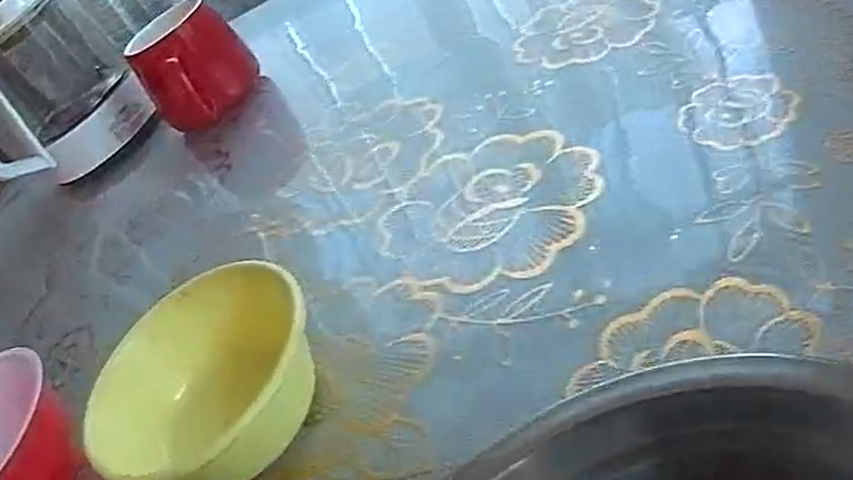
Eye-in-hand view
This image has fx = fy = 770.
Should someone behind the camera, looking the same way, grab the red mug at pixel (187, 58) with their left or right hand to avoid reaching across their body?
Left
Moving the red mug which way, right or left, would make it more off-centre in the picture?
Left
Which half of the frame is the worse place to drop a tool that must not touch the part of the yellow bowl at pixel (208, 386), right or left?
Left
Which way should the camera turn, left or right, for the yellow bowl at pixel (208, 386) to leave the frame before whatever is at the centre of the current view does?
Right
